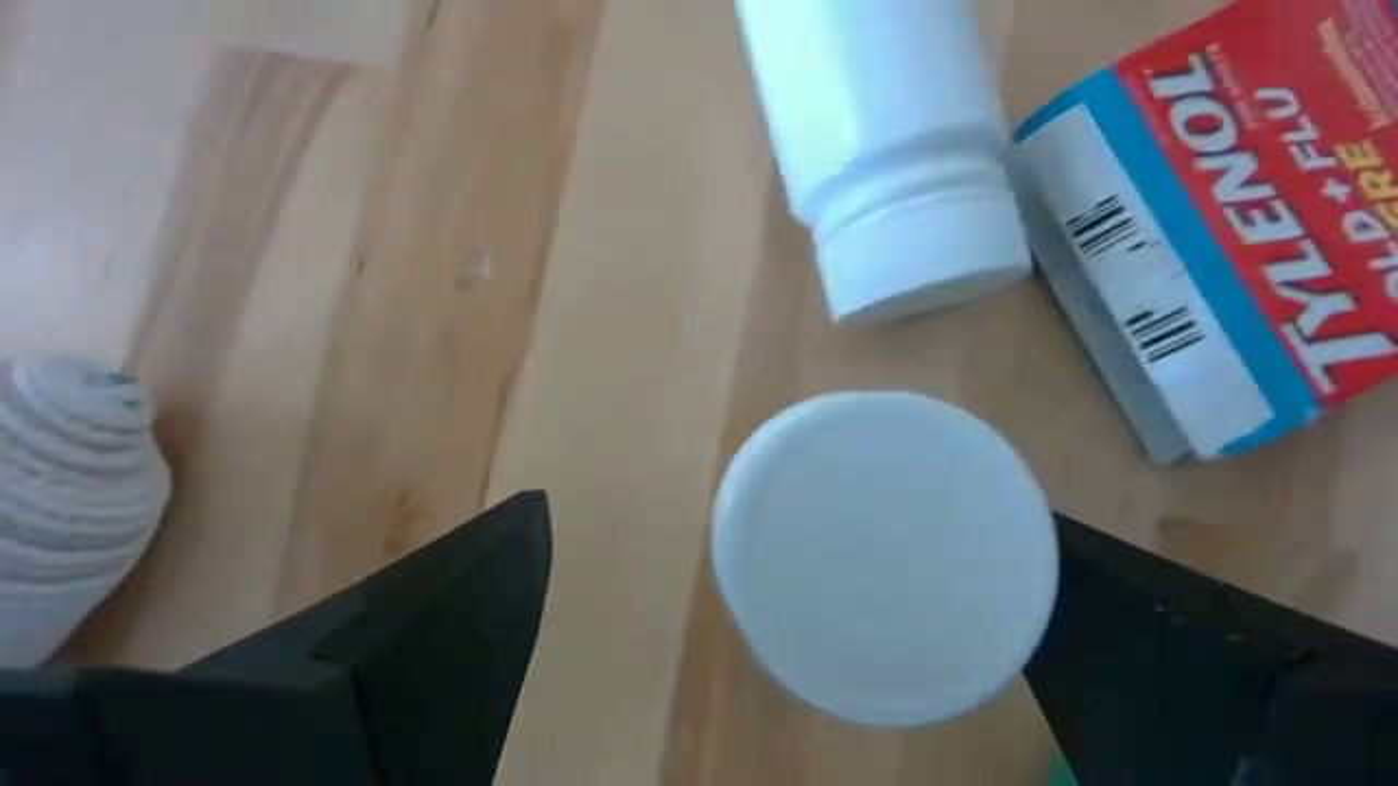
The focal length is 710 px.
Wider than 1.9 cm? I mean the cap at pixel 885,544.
yes
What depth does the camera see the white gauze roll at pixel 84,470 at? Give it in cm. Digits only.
12
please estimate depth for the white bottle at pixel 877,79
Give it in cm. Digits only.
11
